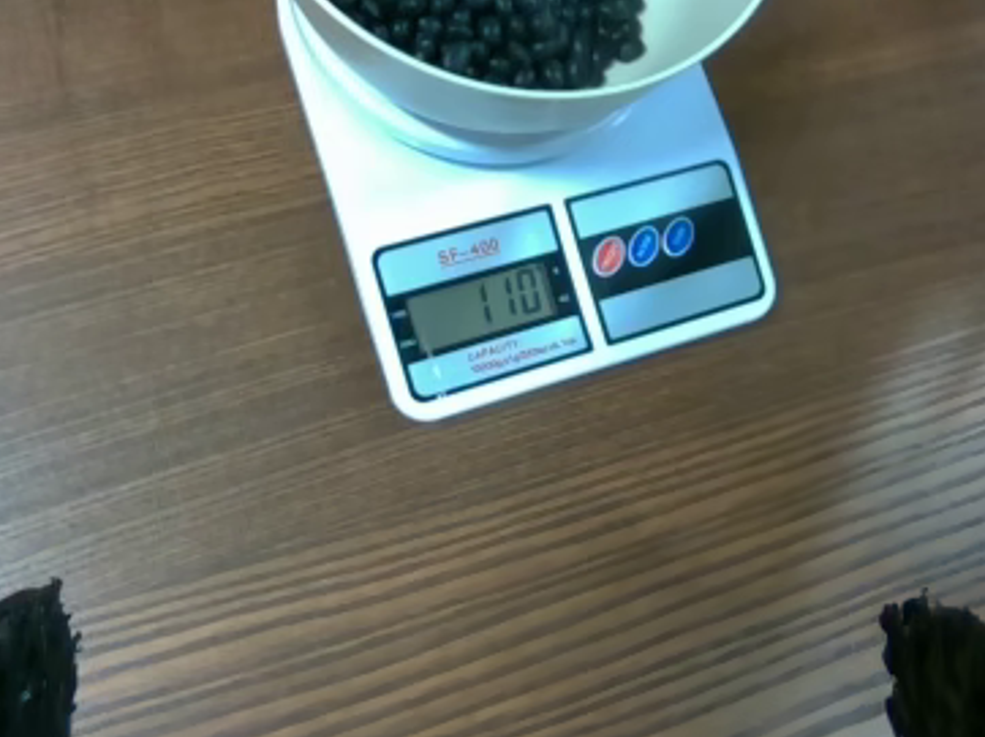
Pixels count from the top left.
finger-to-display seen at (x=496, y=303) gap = 22 centimeters
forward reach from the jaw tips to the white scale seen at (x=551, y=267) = 23 centimeters
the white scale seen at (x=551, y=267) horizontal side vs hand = right
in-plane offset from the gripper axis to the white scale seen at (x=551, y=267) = right by 2 centimeters / down by 5 centimeters
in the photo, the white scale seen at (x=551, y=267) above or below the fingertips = above
